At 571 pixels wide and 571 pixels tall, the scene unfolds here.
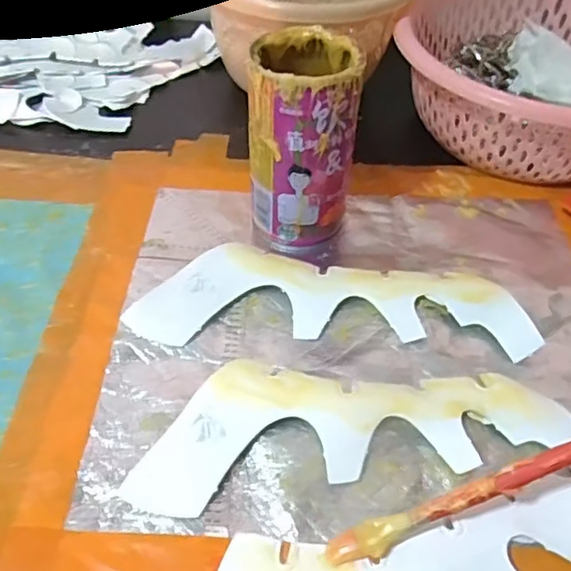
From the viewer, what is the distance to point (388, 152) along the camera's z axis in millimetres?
604

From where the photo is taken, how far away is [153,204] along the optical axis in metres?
0.414

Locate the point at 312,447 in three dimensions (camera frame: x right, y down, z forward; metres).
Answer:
(0.013, 0.080, 0.295)

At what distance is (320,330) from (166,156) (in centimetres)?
20.0

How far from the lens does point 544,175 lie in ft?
1.426

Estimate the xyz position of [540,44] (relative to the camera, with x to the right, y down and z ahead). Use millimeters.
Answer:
(212, -201, 498)

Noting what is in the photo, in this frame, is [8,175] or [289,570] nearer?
[289,570]

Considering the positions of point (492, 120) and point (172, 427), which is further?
point (492, 120)

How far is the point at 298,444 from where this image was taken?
29.5 centimetres

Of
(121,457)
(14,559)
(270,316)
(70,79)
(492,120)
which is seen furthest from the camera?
(70,79)

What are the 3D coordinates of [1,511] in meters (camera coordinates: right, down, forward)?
(-0.126, 0.100, 0.264)

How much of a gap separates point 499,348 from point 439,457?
0.084m

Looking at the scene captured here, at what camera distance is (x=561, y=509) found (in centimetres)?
27.7

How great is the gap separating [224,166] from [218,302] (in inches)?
5.59

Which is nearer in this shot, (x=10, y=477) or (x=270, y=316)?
(x=10, y=477)

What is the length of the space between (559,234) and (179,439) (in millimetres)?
298

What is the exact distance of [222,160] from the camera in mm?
456

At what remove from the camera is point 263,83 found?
0.319 meters

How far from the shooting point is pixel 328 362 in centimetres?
33.5

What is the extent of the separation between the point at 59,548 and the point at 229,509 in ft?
0.242

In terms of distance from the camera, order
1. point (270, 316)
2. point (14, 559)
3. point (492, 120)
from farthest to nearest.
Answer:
point (492, 120) → point (270, 316) → point (14, 559)

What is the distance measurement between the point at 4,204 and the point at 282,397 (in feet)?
0.796

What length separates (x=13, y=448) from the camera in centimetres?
28.4
